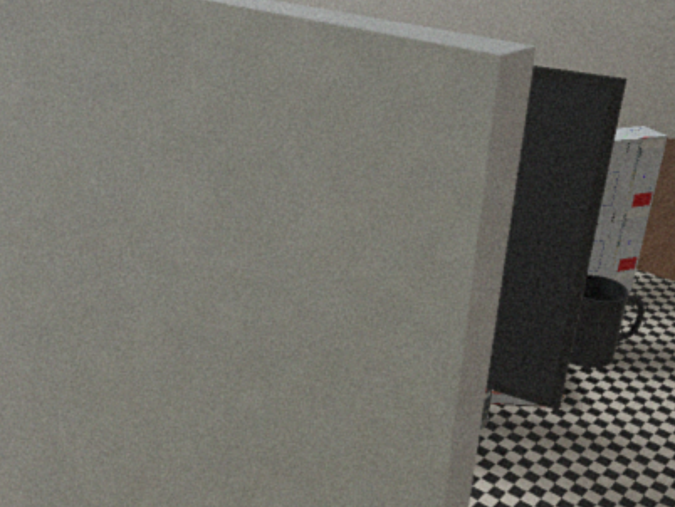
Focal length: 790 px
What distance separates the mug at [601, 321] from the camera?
1072 millimeters
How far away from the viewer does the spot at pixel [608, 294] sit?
1131 millimeters
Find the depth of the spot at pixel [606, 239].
1252 millimeters
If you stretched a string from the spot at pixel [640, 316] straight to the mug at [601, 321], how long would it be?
86 millimeters
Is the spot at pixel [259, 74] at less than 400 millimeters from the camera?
Yes
